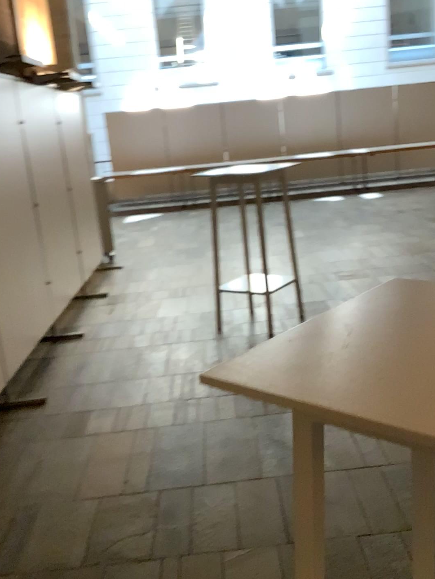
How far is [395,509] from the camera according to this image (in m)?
2.58

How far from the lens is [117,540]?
8.37 feet

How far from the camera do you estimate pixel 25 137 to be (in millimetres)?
4963

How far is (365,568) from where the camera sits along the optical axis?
2248 mm

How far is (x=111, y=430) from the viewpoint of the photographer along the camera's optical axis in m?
3.47

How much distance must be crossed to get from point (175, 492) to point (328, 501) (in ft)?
2.14

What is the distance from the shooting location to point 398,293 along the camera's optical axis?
1.25m

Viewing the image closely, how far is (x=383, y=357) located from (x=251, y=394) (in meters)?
0.20

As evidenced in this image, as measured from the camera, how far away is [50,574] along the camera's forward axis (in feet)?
7.92

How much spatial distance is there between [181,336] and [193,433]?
151 cm

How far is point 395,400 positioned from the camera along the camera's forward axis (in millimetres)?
807

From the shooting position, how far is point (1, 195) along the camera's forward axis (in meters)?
4.30

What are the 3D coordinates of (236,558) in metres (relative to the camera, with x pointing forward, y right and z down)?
(2.36, 0.07, 0.95)

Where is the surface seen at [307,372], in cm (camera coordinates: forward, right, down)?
(93, 13, 12)

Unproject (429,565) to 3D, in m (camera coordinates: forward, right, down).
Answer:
(1.71, 0.55, 0.71)
